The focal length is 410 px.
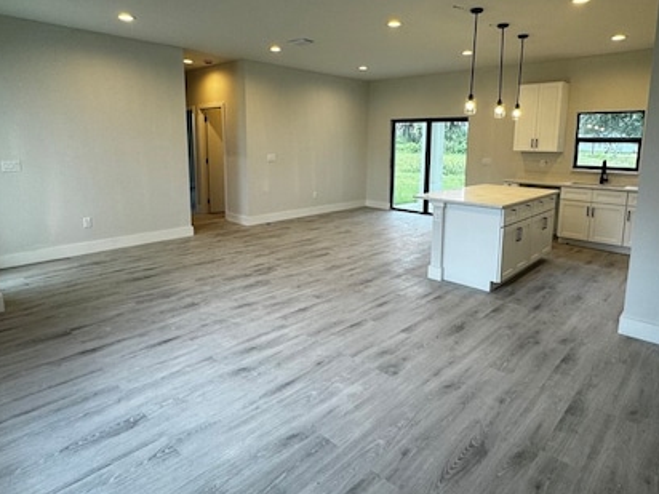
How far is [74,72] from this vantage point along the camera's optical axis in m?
4.91

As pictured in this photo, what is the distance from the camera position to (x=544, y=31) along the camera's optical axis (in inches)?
170

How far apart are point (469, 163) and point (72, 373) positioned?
6.69 metres

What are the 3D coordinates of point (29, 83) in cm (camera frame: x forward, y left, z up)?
(464, 342, 190)

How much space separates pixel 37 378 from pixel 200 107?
20.4ft

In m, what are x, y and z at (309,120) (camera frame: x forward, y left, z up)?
(7.59, 0.36, 2.46)

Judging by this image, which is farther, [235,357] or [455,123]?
[455,123]

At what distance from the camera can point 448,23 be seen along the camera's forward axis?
413 cm

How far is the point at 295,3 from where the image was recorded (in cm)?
367

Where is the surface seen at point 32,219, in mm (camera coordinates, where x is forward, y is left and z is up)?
(4975, 3489, 361)

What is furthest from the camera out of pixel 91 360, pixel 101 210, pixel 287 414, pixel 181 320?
pixel 101 210

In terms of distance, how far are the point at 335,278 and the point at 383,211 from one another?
4357 mm

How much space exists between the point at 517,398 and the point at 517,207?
7.21 ft

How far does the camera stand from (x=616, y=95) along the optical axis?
5.46 metres

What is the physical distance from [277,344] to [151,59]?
457cm

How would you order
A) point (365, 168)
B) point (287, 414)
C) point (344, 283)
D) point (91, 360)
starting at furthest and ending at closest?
point (365, 168)
point (344, 283)
point (91, 360)
point (287, 414)

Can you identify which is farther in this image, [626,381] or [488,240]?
[488,240]

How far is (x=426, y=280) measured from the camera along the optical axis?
4.35m

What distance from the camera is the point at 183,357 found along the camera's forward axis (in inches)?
114

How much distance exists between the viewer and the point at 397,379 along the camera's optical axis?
2593mm

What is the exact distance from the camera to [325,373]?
2.67 meters

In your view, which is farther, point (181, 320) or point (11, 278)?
point (11, 278)

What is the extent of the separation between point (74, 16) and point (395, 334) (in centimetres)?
471
